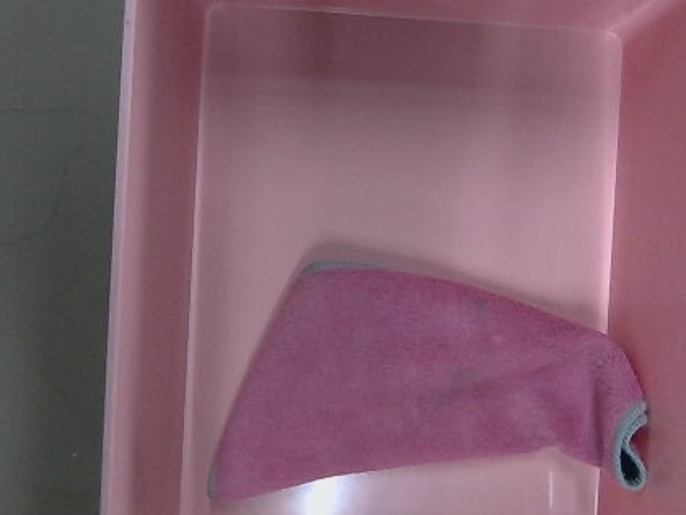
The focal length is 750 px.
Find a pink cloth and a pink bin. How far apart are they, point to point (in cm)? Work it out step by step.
Pink cloth: pixel (419, 388), depth: about 38.4 cm
Pink bin: pixel (158, 289), depth: about 33.8 cm
Difference in the image plane: about 13.0 cm
Depth difference = 38.4 - 33.8 = 4.6 cm
Total distance = sqrt(difference in the image plane^2 + depth difference^2) = sqrt(13.0^2 + 4.6^2) = 13.8 cm
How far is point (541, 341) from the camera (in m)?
0.381
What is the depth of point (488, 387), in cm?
38.4
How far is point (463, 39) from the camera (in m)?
0.399
